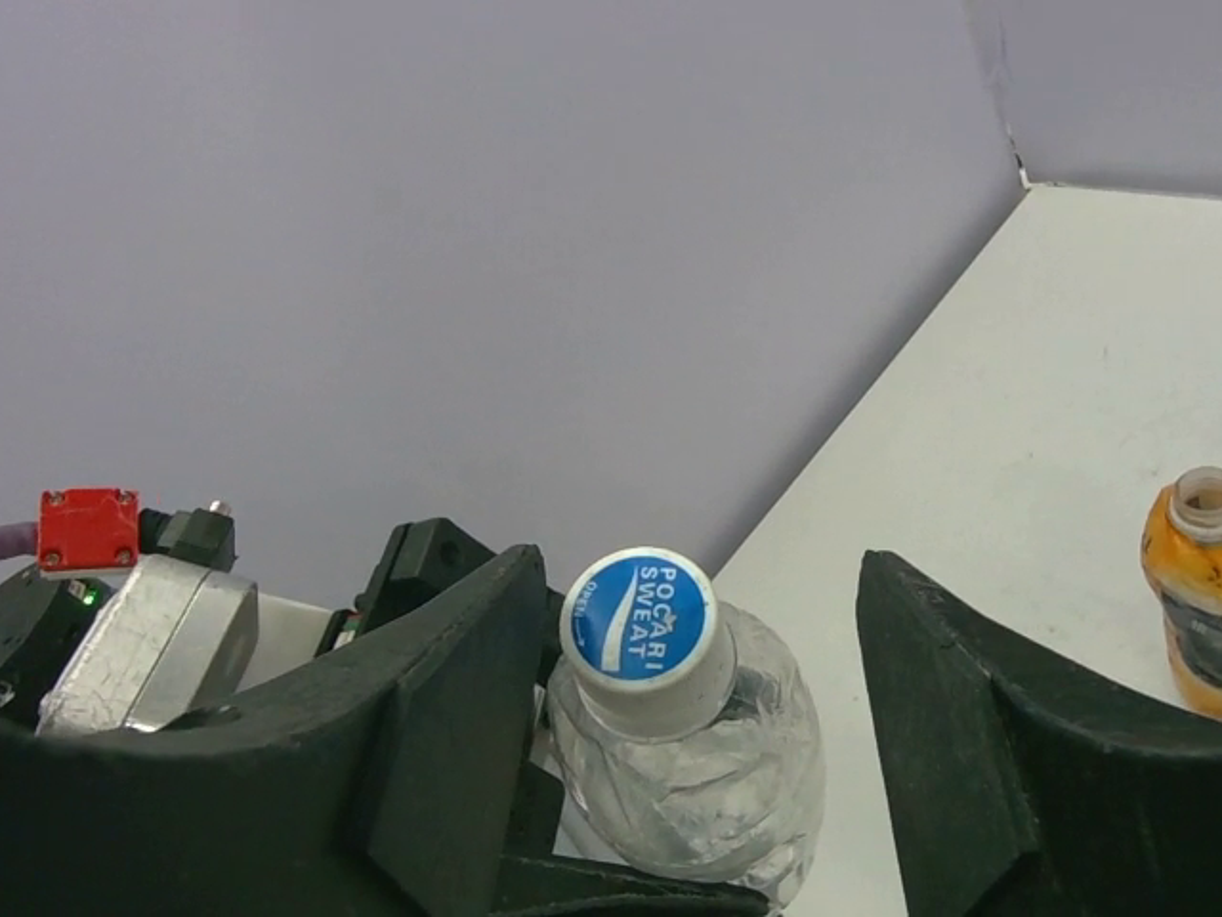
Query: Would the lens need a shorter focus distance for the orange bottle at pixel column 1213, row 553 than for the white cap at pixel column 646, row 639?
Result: no
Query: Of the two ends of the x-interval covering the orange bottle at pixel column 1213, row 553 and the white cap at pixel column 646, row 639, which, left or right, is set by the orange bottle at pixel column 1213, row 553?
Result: right
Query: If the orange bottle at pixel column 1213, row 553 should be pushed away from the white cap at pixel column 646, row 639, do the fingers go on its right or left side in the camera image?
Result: left
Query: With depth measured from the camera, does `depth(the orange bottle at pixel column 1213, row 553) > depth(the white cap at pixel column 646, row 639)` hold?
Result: yes
